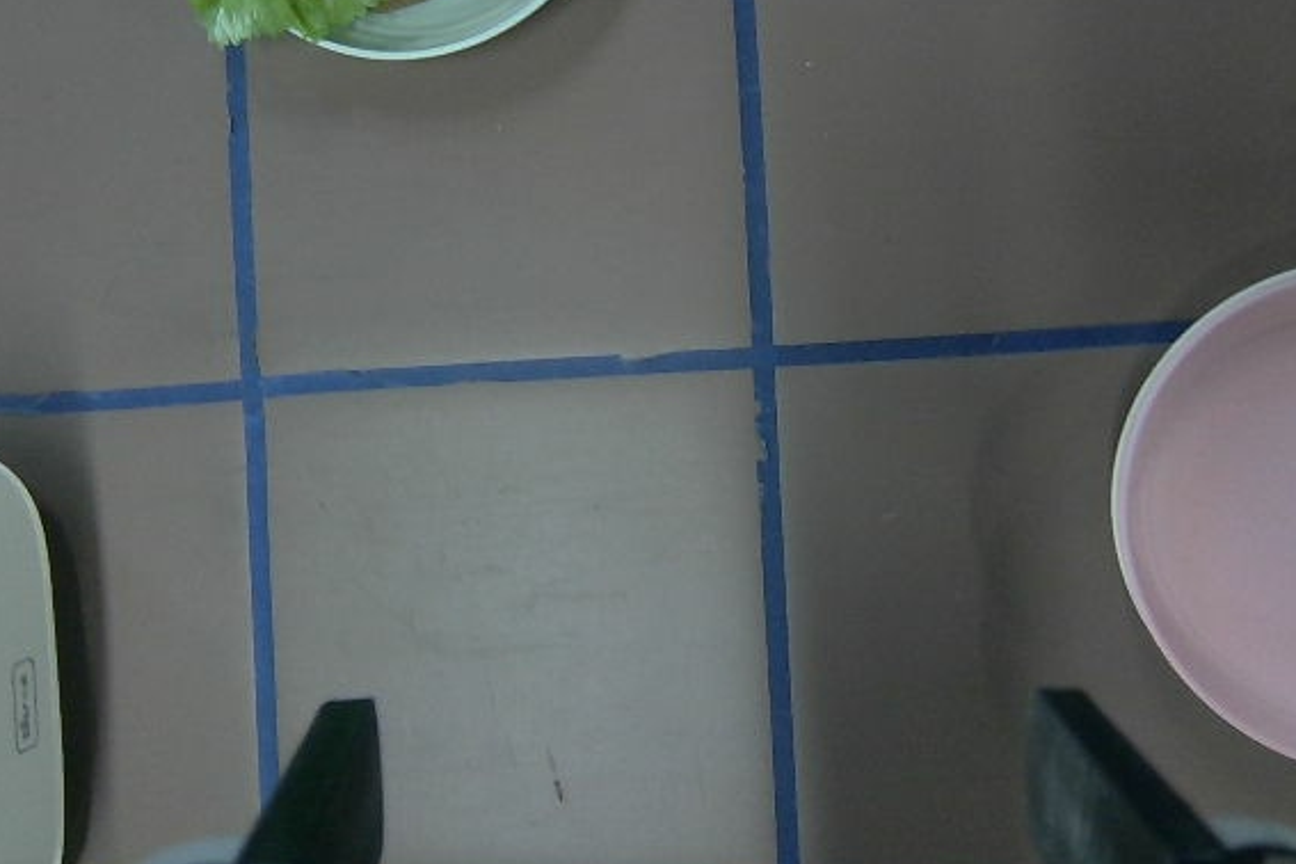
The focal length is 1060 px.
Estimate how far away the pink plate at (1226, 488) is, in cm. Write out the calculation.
True span ~ 16.9 cm
Opposite edges: (1226, 302), (1226, 718)
Span in pixels = 718 - 302 = 416 px
Depth = focal length * true span / span in pixels = 1060 * 16.9 / 416 = 43.1 cm
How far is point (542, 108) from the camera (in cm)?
49.1
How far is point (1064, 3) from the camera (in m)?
0.463
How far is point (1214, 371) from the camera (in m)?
0.441
